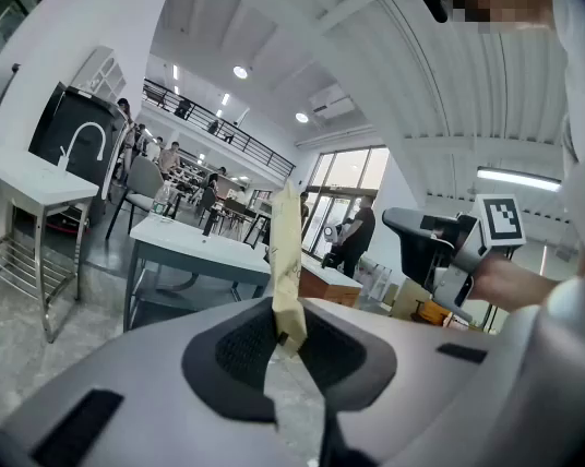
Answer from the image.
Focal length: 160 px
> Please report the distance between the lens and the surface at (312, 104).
4916 millimeters.
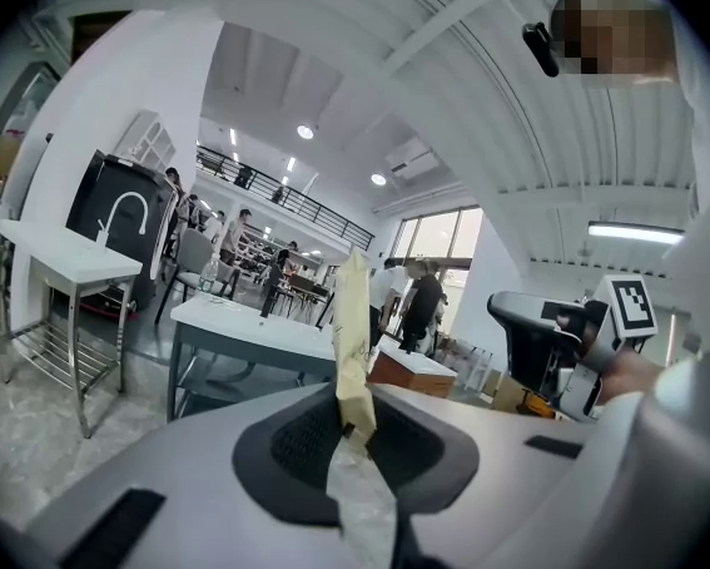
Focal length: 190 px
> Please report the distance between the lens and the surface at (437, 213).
5824 millimeters.
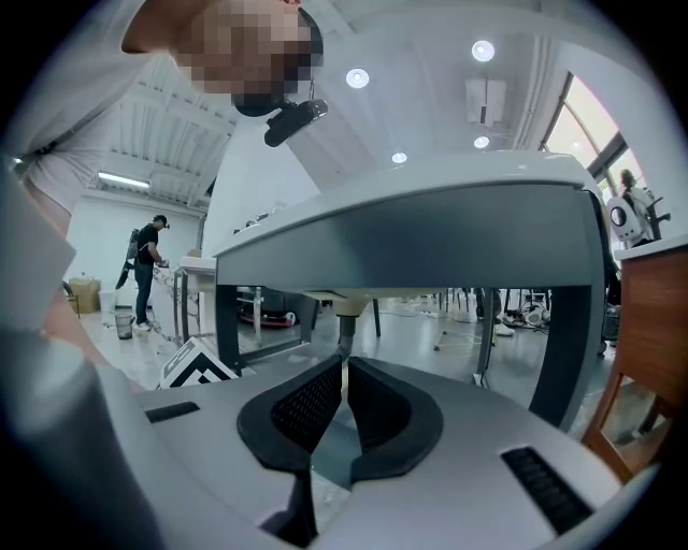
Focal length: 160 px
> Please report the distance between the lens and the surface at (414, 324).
1475 millimeters.
